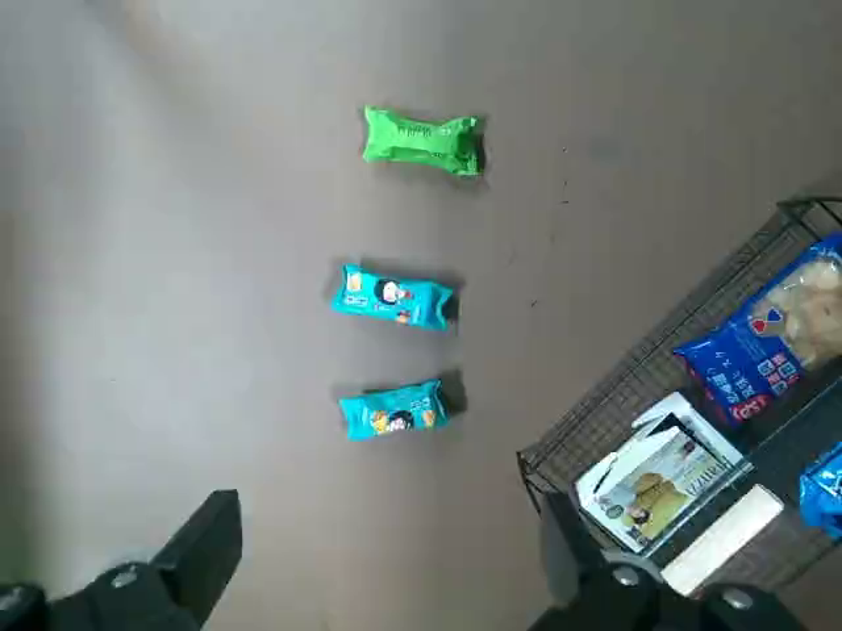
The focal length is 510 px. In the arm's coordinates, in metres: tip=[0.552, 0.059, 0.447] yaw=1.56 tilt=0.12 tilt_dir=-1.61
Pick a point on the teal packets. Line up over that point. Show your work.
Teal packets: at (392, 296)
Spot straight below the gripper: (462, 321)
Error right in the picture ≈ -0.074 m
Error up in the picture ≈ 0.032 m
Picture right, in the arm's axes = (cos(yaw), sin(yaw)) = (cos(1.56), sin(1.56)) = (0.011, 1.000)
Picture up, in the arm's axes = (-sin(yaw), cos(yaw)) = (-1.000, 0.011)
Move = error right × picture right + error up × picture up = -0.074 × (0.011, 1.000) + 0.032 × (-1.000, 0.011) = (-0.033, -0.074) m
Goal = tip + move = (0.552, 0.059) + (-0.033, -0.074) = (0.519, -0.015) m
Distance to move = √((-0.033)² + (-0.074)²) = 0.081 m
Lined up before moving (within 0.02 m)? 0.081 ≥ 0.02, so no
